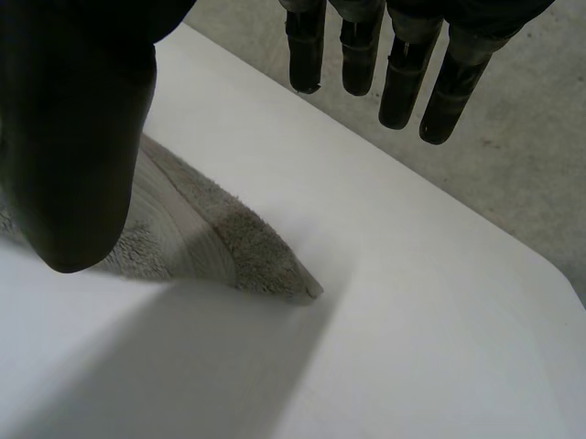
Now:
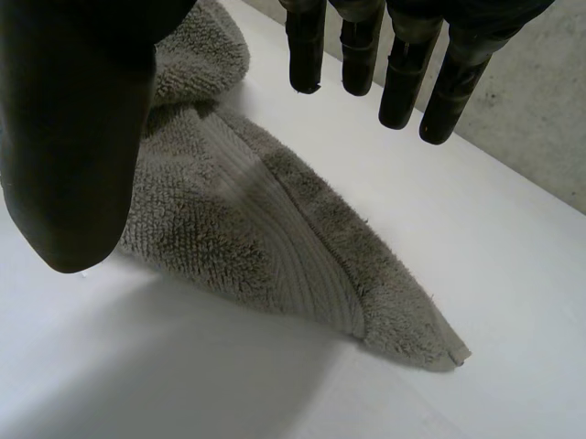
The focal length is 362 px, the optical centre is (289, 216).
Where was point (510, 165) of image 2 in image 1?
[395, 157]
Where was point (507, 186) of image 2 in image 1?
[389, 175]
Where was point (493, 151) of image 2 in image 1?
[380, 144]
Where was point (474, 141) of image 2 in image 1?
[365, 135]
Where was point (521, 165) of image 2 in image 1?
[404, 156]
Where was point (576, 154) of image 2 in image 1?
[445, 146]
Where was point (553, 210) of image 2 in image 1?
[427, 195]
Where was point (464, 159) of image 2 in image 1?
[352, 152]
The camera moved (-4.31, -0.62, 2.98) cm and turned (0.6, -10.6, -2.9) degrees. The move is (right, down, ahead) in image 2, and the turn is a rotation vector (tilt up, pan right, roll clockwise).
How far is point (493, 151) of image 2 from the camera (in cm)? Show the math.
Same point in image 1: (380, 144)
Lens distortion: small
With the camera's turn undone = (380, 144) rotated by (-0.6, 10.6, 2.9) degrees = (459, 150)
Shift in x = 459 - 493 = -34 px
Pixels from centre = 459 - 289 = 170 px
Depth = (focal length * move right - pixels from centre * move ahead) / shift = (362 * (-4.31) - 170 * 2.98) / (-34) = (-1560.22 - 506.6) / (-34) = -2066.82 / (-34) = 60.8 cm
